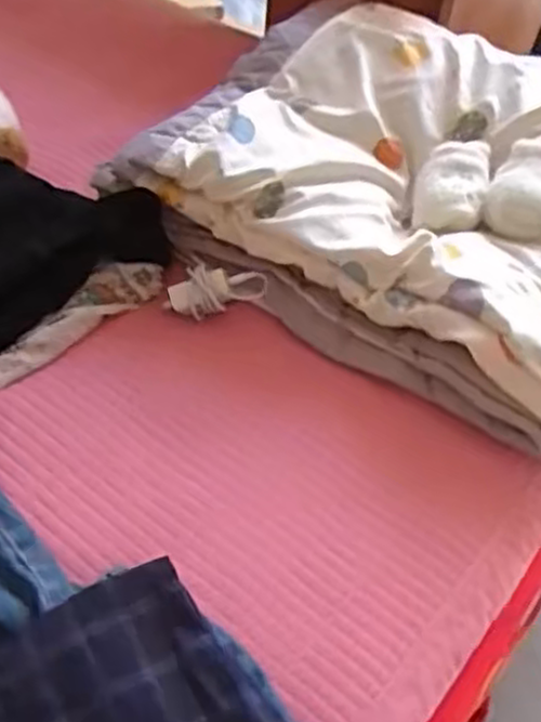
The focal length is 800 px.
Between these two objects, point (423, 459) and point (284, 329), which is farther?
point (284, 329)

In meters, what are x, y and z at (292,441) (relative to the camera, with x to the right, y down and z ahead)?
(0.020, 0.076, 0.756)

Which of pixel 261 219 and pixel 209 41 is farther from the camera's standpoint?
pixel 209 41

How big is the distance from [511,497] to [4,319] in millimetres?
496

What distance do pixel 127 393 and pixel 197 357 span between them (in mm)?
84

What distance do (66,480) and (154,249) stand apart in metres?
0.263

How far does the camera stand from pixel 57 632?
0.535 m

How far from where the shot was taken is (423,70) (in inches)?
35.65

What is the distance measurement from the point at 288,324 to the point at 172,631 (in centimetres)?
36.8

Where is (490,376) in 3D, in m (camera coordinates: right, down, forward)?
(0.192, 0.014, 0.719)

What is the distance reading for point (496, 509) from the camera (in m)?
0.700

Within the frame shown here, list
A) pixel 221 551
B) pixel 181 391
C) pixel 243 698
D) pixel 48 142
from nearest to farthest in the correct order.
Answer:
pixel 243 698, pixel 221 551, pixel 181 391, pixel 48 142

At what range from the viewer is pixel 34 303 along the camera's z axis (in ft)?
2.546

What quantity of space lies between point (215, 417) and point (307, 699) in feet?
0.902

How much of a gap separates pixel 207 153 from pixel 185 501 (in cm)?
34.4

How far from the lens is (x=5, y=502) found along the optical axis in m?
0.663

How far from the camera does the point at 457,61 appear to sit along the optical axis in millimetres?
921

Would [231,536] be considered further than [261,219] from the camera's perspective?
No

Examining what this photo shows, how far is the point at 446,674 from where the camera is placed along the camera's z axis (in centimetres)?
61.9

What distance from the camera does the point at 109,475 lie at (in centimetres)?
71.4

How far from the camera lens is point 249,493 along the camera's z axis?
2.351ft

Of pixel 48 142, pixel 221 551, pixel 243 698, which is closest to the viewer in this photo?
pixel 243 698

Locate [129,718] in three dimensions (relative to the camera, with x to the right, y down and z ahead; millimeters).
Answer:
(-90, 229, 502)
